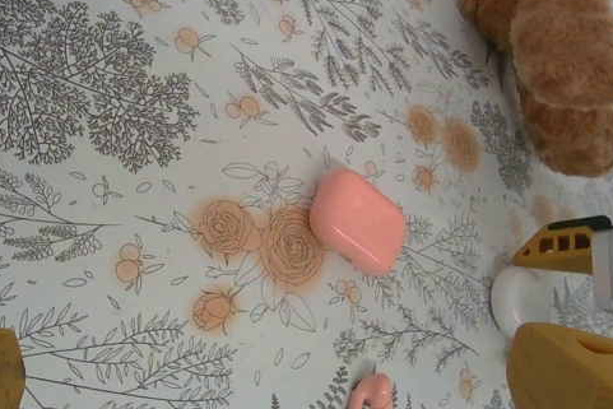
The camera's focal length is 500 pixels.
<question>In the camera's view, shifting the gripper which way, right or left, would narrow the sideways gap to the salmon-pink earbud at 371,398?
1. left
2. right</question>
<answer>2</answer>
<question>Suppose a hand presses on the camera-view right side of the salmon-pink earbud at 371,398 and shoves it sideways; will the salmon-pink earbud at 371,398 go away from the gripper or toward the gripper?
1. toward the gripper
2. away from the gripper</question>
<answer>1</answer>
